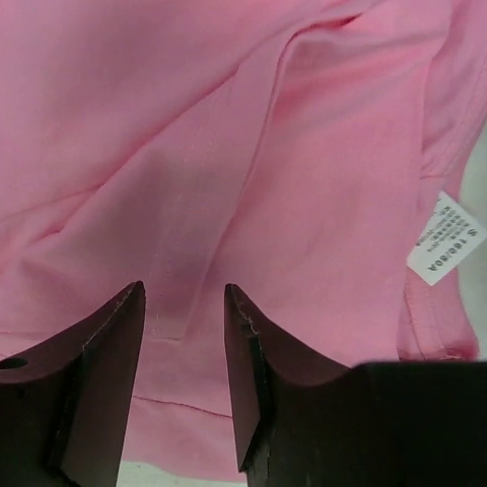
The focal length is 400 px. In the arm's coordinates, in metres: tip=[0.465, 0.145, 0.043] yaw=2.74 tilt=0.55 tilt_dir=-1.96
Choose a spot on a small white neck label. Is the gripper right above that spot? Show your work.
Small white neck label: at (454, 233)
Going straight down, the gripper lands at: (185, 277)
Offset right in the image: about 0.112 m
Offset up in the image: about 0.017 m
Image right, in the arm's axes = (cos(yaw), sin(yaw)) = (cos(2.74), sin(2.74)) = (-0.920, 0.391)
Image up, in the arm's axes = (-sin(yaw), cos(yaw)) = (-0.391, -0.920)
Move = offset right * image right + offset up * image up = 0.112 * (-0.920, 0.391) + 0.017 * (-0.391, -0.920) = (-0.110, 0.028) m
Goal = tip + move = (0.465, 0.145) + (-0.110, 0.028) = (0.355, 0.173) m
Length of the move = sqrt((-0.110)^2 + 0.028^2) = 0.114 m
Lined up (within 0.02 m)? 0.114 >= 0.02, so no
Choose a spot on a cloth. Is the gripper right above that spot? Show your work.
Cloth: at (74, 149)
Going straight down, the gripper lands at: (185, 277)
Offset right in the image: about -0.040 m
Offset up in the image: about 0.051 m
Image right, in the arm's axes = (cos(yaw), sin(yaw)) = (cos(2.74), sin(2.74)) = (-0.920, 0.391)
Image up, in the arm's axes = (-sin(yaw), cos(yaw)) = (-0.391, -0.920)
Move = offset right * image right + offset up * image up = -0.040 * (-0.920, 0.391) + 0.051 * (-0.391, -0.920) = (0.017, -0.063) m
Goal = tip + move = (0.465, 0.145) + (0.017, -0.063) = (0.482, 0.082) m
Length of the move = sqrt(0.017^2 + (-0.063)^2) = 0.065 m
Lined up (within 0.02 m)? 0.065 >= 0.02, so no
